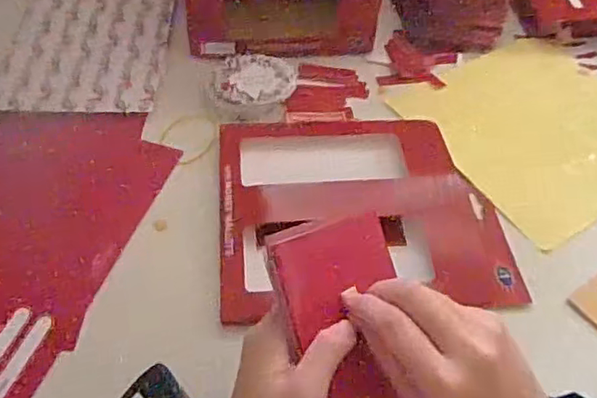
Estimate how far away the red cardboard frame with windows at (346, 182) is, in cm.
49.2
